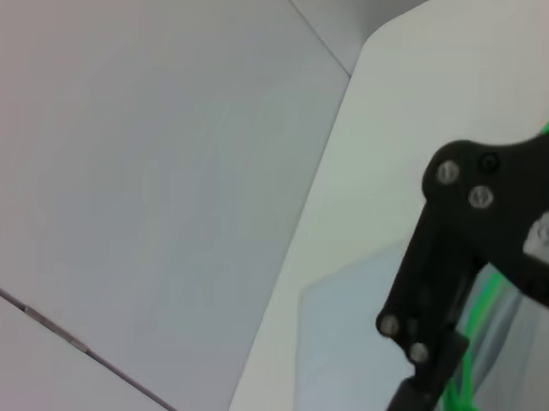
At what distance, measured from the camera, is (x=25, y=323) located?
0.379 m

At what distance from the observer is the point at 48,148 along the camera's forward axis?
417 millimetres

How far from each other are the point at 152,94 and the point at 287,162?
151 mm

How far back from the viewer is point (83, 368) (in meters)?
0.398

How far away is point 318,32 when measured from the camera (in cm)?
69.7

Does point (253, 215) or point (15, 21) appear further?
point (253, 215)

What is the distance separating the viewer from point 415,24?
0.698 meters

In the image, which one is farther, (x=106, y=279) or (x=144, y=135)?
(x=144, y=135)

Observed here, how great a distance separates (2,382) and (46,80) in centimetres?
19.1

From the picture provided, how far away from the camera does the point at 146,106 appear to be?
485mm

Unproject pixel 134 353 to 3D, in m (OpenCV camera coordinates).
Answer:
(-0.091, 0.097, 0.427)

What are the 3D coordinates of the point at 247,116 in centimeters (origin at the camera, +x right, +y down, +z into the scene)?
(-2.3, -7.7, 56.9)

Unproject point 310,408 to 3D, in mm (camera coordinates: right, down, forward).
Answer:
(23, 129, 418)

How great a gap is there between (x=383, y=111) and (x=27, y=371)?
38.7cm

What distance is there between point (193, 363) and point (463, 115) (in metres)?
0.280

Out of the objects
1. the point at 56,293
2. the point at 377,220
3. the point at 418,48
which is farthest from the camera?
the point at 418,48

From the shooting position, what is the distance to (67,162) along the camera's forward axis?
16.70 inches

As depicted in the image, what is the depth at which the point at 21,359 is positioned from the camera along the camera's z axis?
1.220ft

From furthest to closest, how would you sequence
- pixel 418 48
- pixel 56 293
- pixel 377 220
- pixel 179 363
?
pixel 418 48 → pixel 377 220 → pixel 179 363 → pixel 56 293

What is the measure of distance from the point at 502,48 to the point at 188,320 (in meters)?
0.330

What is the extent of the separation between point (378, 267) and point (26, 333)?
0.235 meters

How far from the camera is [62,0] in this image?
45.1 cm
